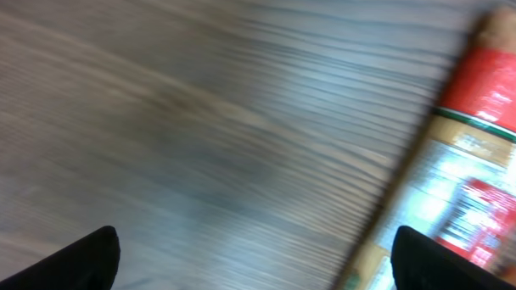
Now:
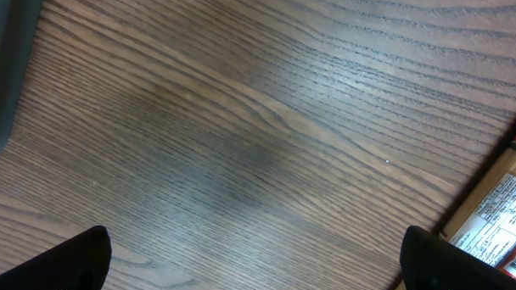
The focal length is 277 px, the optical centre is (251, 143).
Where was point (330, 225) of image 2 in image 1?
[274, 210]
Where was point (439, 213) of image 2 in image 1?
[380, 188]
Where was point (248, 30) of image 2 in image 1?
[166, 20]
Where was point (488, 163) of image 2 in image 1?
[421, 133]
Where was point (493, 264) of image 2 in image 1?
[429, 232]
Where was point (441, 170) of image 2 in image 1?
[377, 145]
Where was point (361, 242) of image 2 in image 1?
[307, 224]
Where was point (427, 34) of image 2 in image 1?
[343, 9]
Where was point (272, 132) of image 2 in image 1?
[204, 120]
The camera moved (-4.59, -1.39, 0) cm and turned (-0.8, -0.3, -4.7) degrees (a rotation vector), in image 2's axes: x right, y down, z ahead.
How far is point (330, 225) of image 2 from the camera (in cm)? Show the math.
Same point in image 1: (274, 210)
Lens distortion: small
Corrected for the turn = (274, 210) rotated by (0.8, 0.3, 4.7) degrees = (270, 208)
Shift in x = 270 - 330 = -60 px
Pixels from centre = 270 - 251 = 19 px
Depth = (focal length · move right - pixels from centre · move ahead) / shift = (277 · (-4.59) - 19 · 0) / (-60) = (-1271.43 - 0) / (-60) = -1271.43 / (-60) = 21.2 cm
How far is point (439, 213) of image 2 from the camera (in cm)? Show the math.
Same point in image 1: (380, 188)
Lens distortion: small
Corrected for the turn = (380, 188) rotated by (0.8, 0.3, 4.7) degrees = (377, 195)
Shift in x = 377 - 439 = -62 px
Pixels from centre = 377 - 251 = 126 px
Depth = (focal length · move right - pixels from centre · move ahead) / shift = (277 · (-4.59) - 126 · 0) / (-62) = (-1271.43 - 0) / (-62) = -1271.43 / (-62) = 20.5 cm
